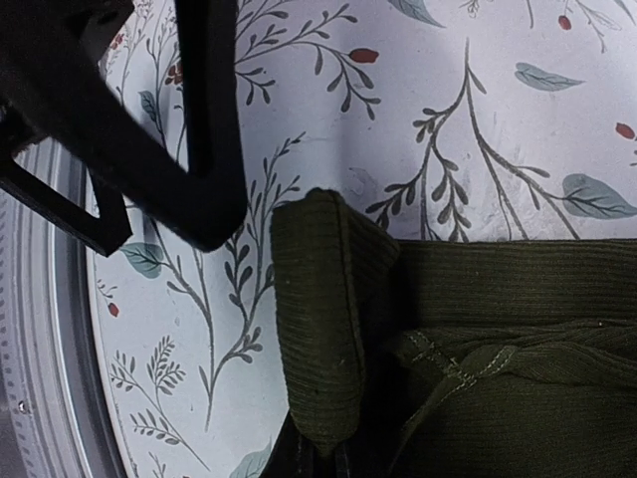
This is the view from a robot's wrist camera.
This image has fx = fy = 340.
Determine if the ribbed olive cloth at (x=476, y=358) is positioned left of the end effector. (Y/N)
N
